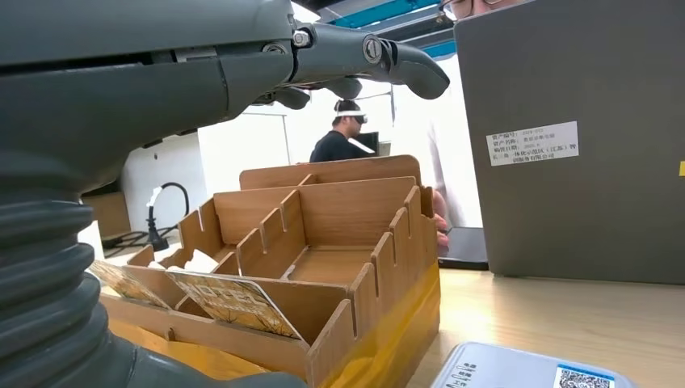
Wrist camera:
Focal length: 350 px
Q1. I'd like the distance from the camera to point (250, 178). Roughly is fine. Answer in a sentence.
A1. The depth is 32 cm.

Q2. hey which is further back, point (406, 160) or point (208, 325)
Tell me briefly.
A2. Probably point (406, 160).

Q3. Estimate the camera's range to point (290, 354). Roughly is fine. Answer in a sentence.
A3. I'd say 13 cm.

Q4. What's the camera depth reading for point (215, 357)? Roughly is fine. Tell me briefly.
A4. Maybe 16 cm.

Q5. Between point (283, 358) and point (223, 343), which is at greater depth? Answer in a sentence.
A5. It's point (223, 343).

